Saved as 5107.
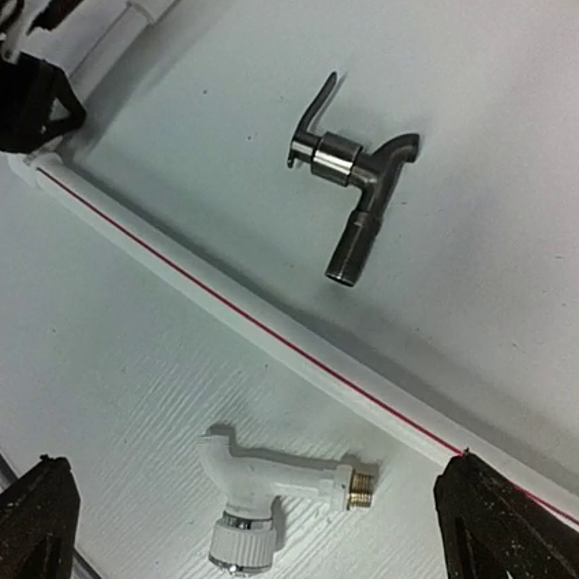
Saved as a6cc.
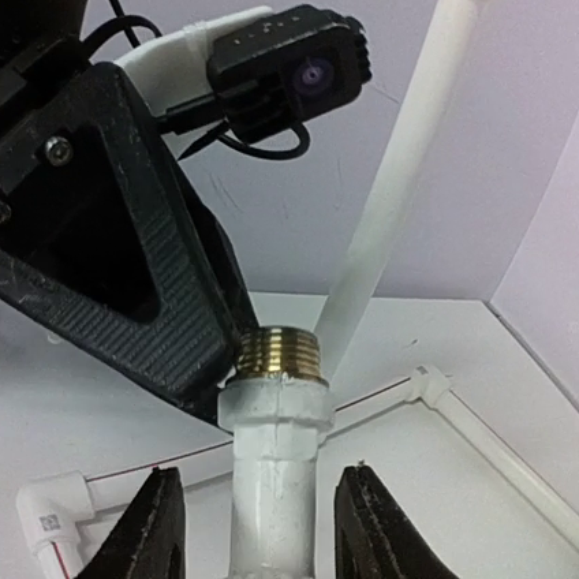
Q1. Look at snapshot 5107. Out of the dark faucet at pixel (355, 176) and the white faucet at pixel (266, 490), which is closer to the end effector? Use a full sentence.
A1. Of the dark faucet at pixel (355, 176) and the white faucet at pixel (266, 490), the manipulator's fingertips sit nearer to the white faucet.

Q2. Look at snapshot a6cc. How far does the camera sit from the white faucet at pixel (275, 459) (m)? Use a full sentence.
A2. Relative to the camera, the white faucet at pixel (275, 459) sits at a depth of 0.08 m.

